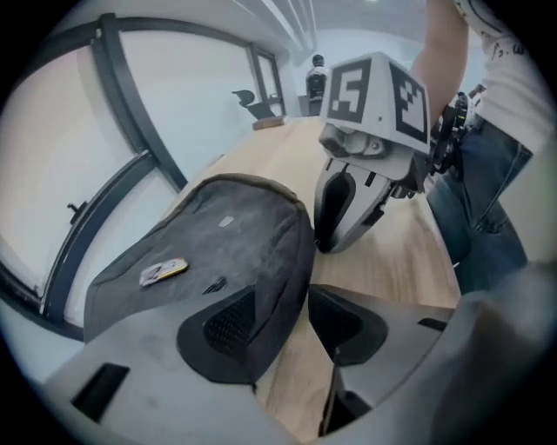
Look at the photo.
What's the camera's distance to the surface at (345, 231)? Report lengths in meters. Around 0.117 m.
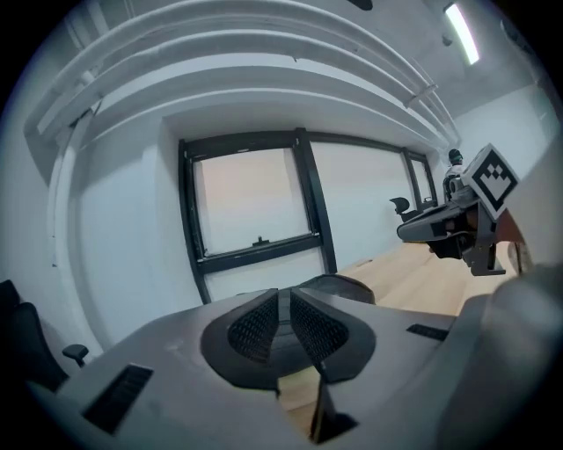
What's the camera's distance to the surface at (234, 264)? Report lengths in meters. Around 0.797 m.
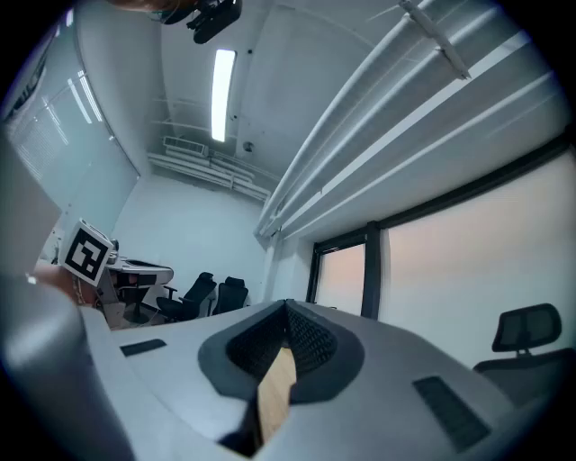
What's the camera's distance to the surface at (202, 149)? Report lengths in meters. Around 1.892 m.
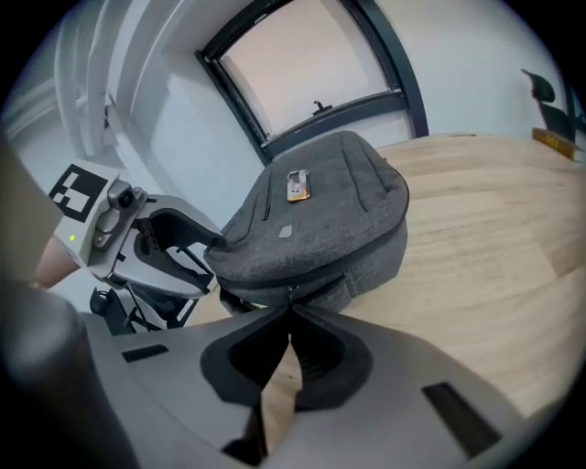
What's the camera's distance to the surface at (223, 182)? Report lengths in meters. Around 0.749 m.
